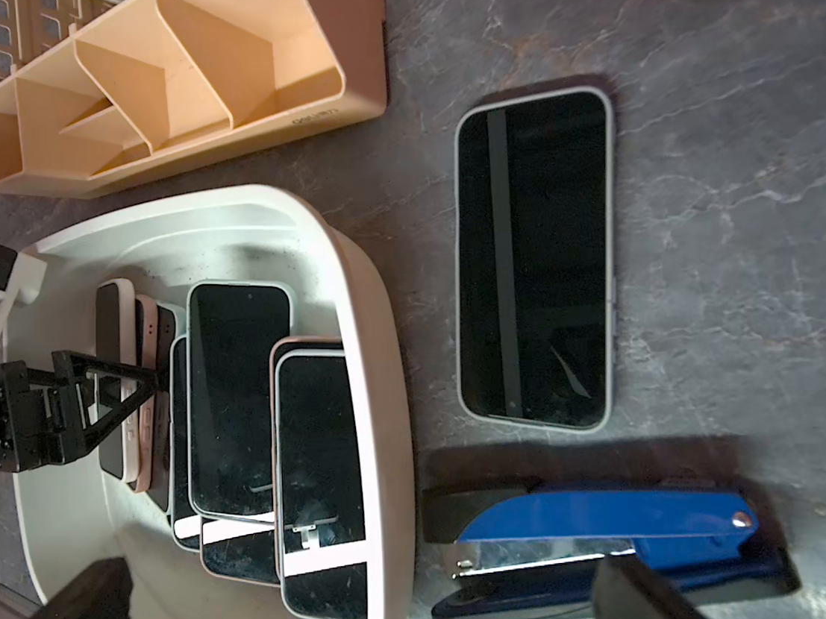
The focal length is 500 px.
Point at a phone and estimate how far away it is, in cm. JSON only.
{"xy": [238, 314], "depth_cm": 32.5}
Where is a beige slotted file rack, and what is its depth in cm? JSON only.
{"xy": [233, 62], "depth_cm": 30.1}
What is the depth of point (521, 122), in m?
0.24
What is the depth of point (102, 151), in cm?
39.6
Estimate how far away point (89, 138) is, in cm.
38.2
